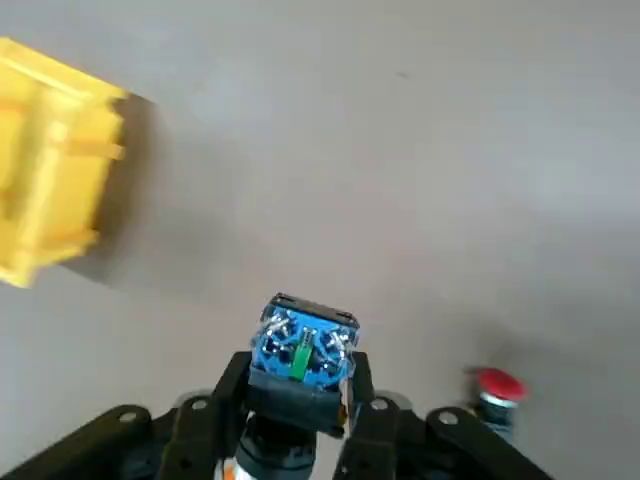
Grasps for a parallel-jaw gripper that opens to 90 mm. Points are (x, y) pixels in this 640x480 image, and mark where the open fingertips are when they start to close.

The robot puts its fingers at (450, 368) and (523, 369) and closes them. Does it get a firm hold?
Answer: No

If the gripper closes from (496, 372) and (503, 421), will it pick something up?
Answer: No

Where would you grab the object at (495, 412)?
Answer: [[471, 398], [528, 396]]

